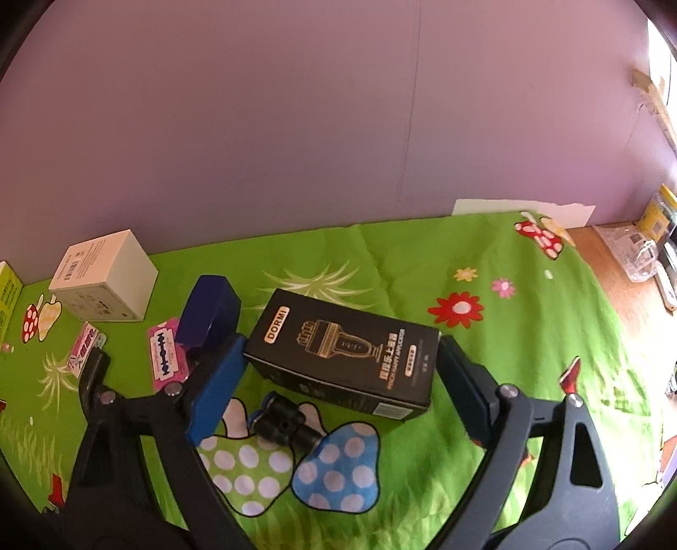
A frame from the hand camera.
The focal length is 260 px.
The camera is separated from point column 198, row 328 by 4.9 inches.
From where the picture was taken, point column 237, row 246 is about 7.9 inches away.
The camera sees point column 504, row 118 at a depth of 6.3 inches.
